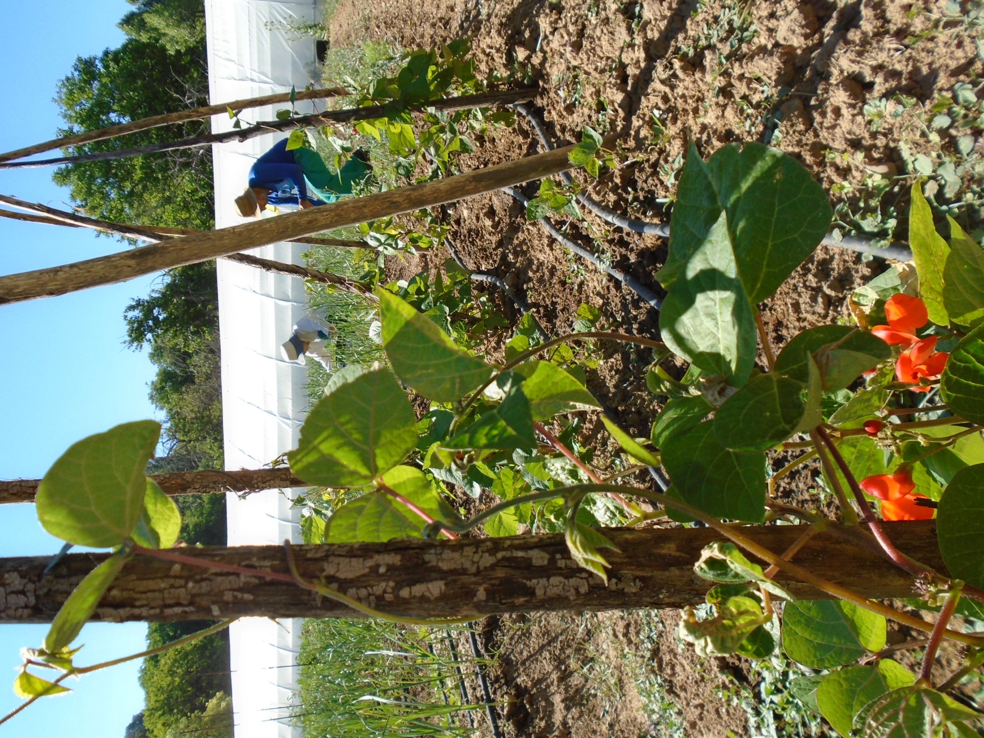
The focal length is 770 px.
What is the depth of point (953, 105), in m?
1.223
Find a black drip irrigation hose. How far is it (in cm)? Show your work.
Location: (663, 227)
Edge pixels: (513, 106), (908, 260)
Size in pixels = √((908 - 513)² + (260 - 106)²) = 424 px
Real size ≈ 95.0 cm
Distance from the camera = focal length · real size / size in pixels = 770 · 95.0 / 424 = 172.5 cm
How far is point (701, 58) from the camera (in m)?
1.634
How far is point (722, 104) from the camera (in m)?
1.582
